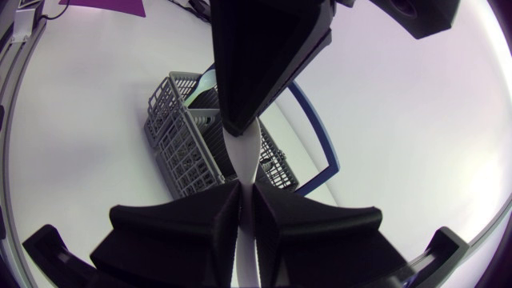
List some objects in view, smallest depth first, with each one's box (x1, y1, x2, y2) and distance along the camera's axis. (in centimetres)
gray cutlery basket: [144, 72, 298, 199]; 20.1 cm
light blue plastic utensil: [184, 70, 217, 107]; 26.1 cm

